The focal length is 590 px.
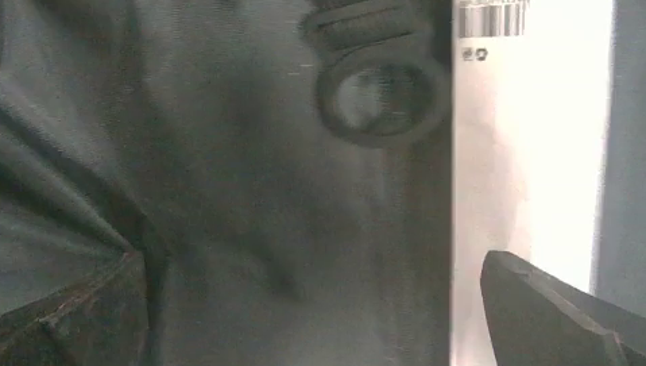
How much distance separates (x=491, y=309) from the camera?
0.453 ft

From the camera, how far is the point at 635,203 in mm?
172

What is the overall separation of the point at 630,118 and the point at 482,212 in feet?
0.191

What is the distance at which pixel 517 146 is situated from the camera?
141 millimetres

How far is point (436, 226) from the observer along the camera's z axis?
15.8 centimetres

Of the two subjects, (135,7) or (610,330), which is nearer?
(610,330)

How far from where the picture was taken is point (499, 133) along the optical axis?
0.466 ft

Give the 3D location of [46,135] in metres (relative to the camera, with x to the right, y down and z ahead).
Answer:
(-0.069, -0.012, 0.146)

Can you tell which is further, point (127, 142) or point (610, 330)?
point (127, 142)

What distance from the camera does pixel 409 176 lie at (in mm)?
157

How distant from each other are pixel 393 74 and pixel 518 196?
0.147 feet

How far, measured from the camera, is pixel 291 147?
15.7 centimetres

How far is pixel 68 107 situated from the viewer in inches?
5.71

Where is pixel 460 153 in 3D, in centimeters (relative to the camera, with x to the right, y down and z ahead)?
(3.5, -0.8, 14.9)

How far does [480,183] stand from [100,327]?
0.094 metres

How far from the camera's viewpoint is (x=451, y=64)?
0.150 m

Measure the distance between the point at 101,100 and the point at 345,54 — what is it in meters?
0.064

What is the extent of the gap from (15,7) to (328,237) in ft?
0.316

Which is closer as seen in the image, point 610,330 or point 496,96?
point 610,330

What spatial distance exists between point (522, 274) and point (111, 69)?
0.108 m

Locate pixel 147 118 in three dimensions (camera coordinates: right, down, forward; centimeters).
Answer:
(-4.4, -1.6, 14.9)
